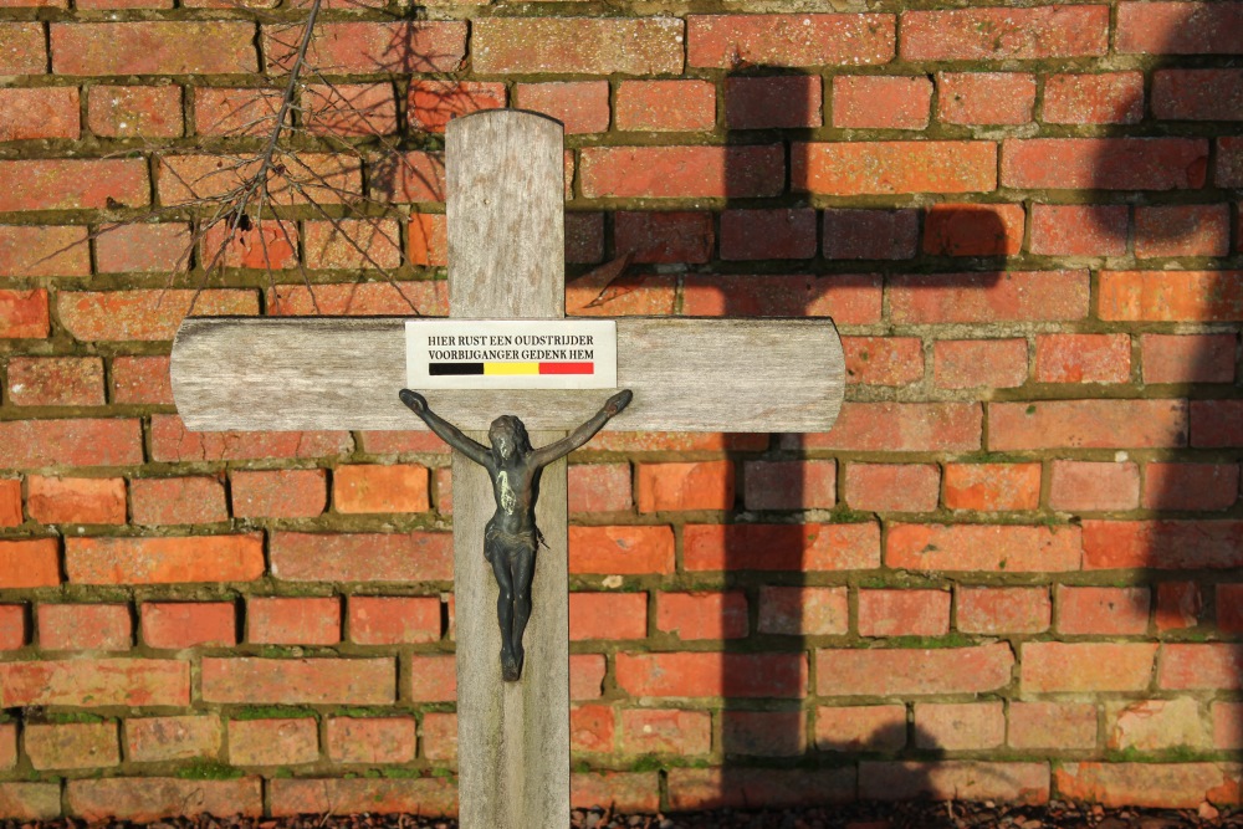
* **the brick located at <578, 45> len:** 0.20 m
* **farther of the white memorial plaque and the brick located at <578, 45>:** the brick
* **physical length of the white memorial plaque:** 0.15 m
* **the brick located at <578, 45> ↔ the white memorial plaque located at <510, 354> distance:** 0.46 m
